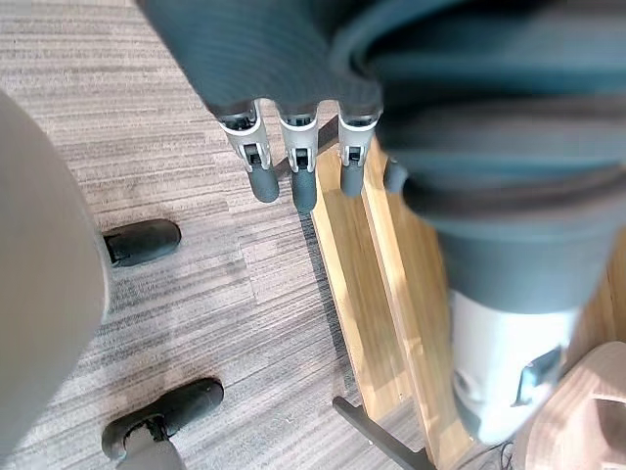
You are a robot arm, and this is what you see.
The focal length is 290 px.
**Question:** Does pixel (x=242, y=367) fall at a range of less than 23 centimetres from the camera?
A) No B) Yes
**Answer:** A) No

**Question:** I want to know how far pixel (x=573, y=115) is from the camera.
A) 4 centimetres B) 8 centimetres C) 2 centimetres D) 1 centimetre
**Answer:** A) 4 centimetres

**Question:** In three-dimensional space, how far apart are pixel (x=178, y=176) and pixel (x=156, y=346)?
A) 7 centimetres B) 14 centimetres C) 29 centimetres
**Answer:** C) 29 centimetres

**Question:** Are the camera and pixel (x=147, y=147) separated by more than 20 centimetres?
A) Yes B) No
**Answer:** A) Yes

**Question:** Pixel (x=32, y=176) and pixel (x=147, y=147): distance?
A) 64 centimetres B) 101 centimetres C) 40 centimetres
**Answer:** C) 40 centimetres

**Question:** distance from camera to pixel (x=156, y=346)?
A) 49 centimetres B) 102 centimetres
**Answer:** A) 49 centimetres

